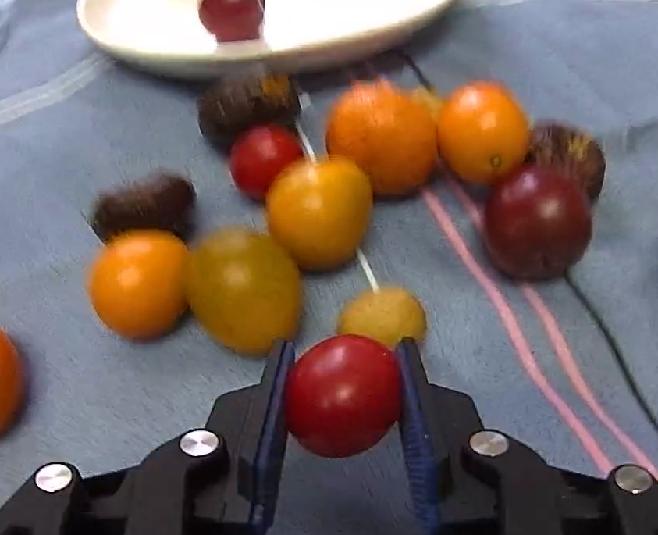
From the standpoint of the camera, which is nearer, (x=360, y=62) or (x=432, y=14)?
(x=432, y=14)

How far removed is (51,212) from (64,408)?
95mm

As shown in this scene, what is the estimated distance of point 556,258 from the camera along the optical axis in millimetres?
154

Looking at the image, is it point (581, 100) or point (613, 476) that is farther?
point (581, 100)

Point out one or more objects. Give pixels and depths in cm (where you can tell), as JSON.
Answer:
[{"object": "small red tomato", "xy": [343, 395], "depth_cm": 10.2}, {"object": "dark red fruit", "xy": [232, 8], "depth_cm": 22.5}, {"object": "thin black cable", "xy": [631, 377]}]

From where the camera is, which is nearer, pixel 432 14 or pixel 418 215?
pixel 418 215

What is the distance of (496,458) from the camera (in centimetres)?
7.3

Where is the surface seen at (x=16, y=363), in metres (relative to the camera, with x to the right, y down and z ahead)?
(-0.113, 0.036, 0.145)

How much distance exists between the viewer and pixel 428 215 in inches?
7.51

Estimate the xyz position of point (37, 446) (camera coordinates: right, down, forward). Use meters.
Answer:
(-0.105, 0.066, 0.141)

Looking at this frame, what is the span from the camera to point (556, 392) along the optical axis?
147 millimetres

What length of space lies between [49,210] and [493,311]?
0.643 feet

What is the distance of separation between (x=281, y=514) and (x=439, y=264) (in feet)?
0.344

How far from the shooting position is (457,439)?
0.082m

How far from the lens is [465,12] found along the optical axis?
27.2 cm

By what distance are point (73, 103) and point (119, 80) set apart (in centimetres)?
3.0

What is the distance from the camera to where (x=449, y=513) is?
0.217 ft

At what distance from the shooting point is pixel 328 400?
0.102m
